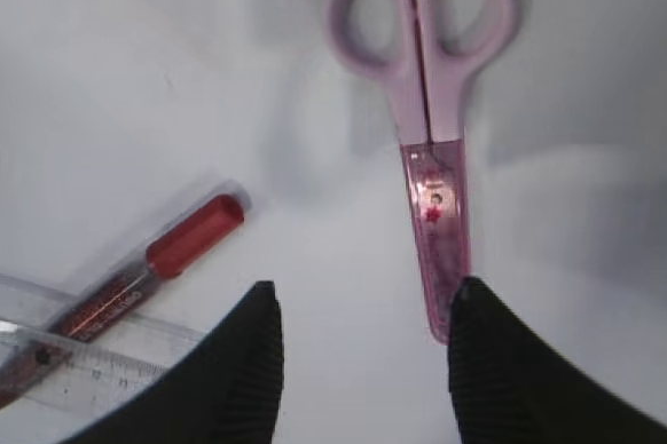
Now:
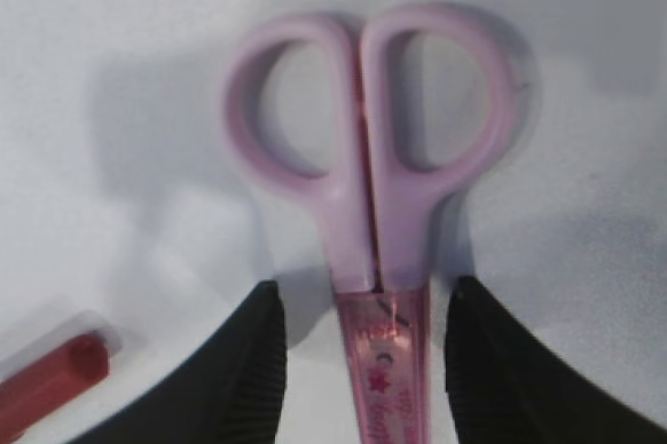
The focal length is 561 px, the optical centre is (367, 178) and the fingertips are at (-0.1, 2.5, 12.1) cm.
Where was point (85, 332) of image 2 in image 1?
[228, 193]
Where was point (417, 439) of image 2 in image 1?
[461, 257]
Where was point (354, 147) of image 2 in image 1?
[411, 39]
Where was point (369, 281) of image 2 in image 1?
[423, 136]
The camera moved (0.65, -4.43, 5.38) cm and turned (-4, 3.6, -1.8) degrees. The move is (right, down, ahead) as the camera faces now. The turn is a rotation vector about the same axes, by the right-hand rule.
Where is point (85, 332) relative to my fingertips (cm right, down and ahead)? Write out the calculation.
Match in image 1: (228, 193)
Lens distortion: small
Corrected for the turn = (228, 193) rotated by (4, -3.6, 1.8) degrees = (190, 149)
Parallax in y = 149 - 332 = -183 px
Pixels from centre = 149 - 178 = -29 px
Depth = (focal length * move down - pixels from centre * move ahead) / parallax = (561 * (-4.43) - (-29) * 5.38) / (-183) = (-2485.23 - (-156.02)) / (-183) = -2329.21 / (-183) = 12.7 cm
Right of the camera = (x - centre x) * depth / focal length = (85 - 367) * 12.7 / 561 = -6.4 cm
Down from the camera = (y - centre y) * depth / focal length = (332 - 178) * 12.7 / 561 = 3.5 cm
Offset = (right, down, depth) - fingertips = (-6.4, 3.5, 12.7) - (-0.1, 2.5, 12.1) = (-6.3, 1.0, 0.6) cm
Would the fingertips close on that exact spot? no
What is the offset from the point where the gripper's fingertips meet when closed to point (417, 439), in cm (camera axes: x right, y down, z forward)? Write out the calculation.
Match in image 1: (461, 257)
Lens distortion: small
Corrected for the turn = (461, 257) rotated by (4, -3.6, 1.8) degrees = (423, 219)
Parallax in y = 219 - 439 = -220 px
Pixels from centre = 219 - 178 = 41 px
Depth = (focal length * move down - pixels from centre * move ahead) / parallax = (561 * (-4.43) - 41 * 5.38) / (-220) = (-2485.23 - 220.58) / (-220) = -2705.81 / (-220) = 12.3 cm
Right of the camera = (x - centre x) * depth / focal length = (417 - 367) * 12.3 / 561 = 1.1 cm
Down from the camera = (y - centre y) * depth / focal length = (439 - 178) * 12.3 / 561 = 5.7 cm
Offset = (right, down, depth) - fingertips = (1.1, 5.7, 12.3) - (-0.1, 2.5, 12.1) = (1.2, 3.2, 0.2) cm
Would the fingertips close on that exact spot? no
